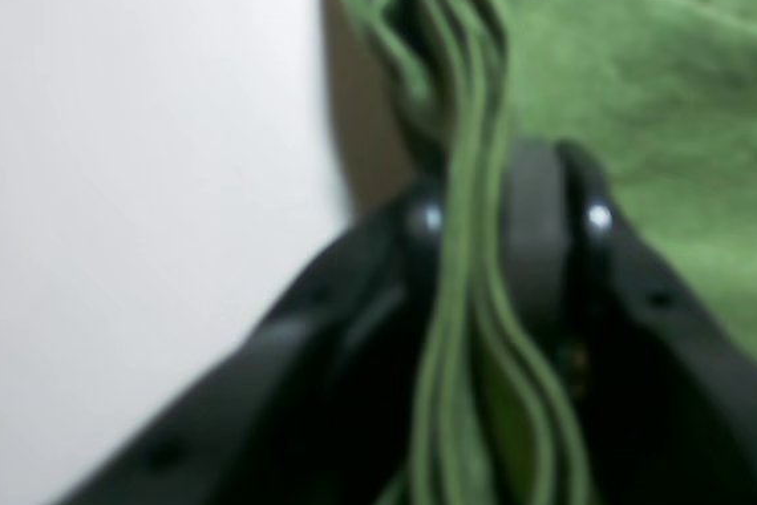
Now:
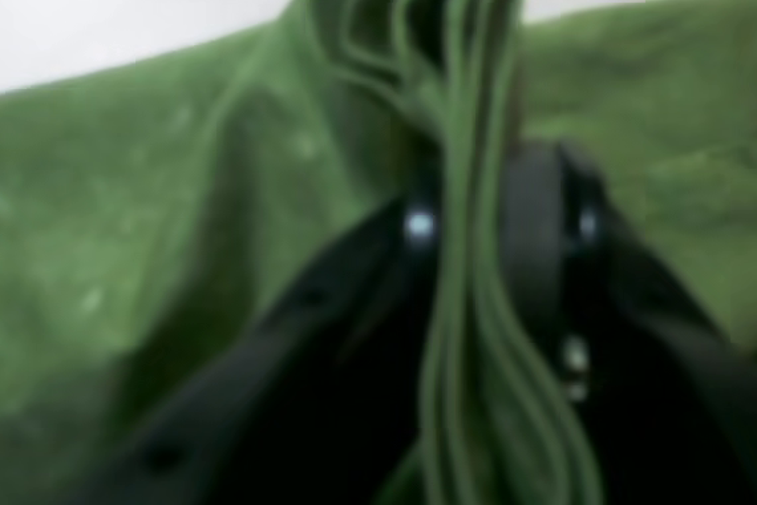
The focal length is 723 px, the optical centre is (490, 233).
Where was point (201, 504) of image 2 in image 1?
on the gripper
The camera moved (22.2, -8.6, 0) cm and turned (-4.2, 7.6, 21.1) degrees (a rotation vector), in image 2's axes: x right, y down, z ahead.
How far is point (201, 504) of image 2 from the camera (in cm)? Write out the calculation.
Same point in image 1: it moves with the camera, so can't triangulate
Estimated depth: about 5.7 cm
